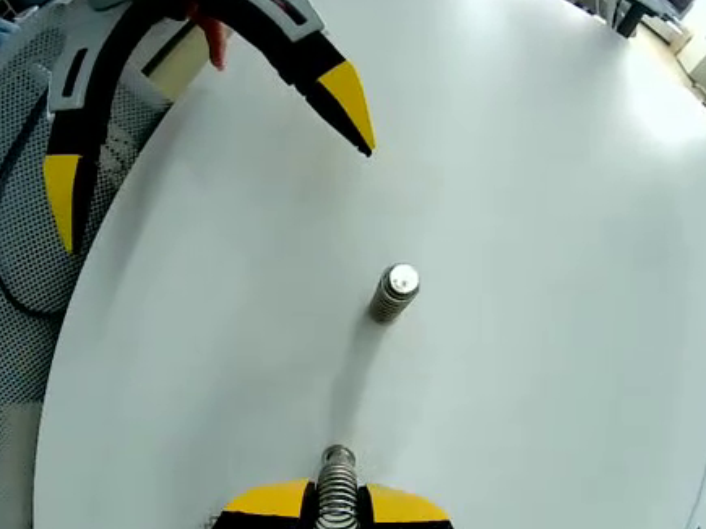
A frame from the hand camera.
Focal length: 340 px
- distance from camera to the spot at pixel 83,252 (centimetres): 21.0
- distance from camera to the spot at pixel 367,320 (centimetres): 18.0
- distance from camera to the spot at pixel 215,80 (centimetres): 23.9
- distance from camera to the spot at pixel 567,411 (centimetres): 16.7
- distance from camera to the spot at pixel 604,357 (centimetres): 17.8
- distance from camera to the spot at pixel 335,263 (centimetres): 18.9
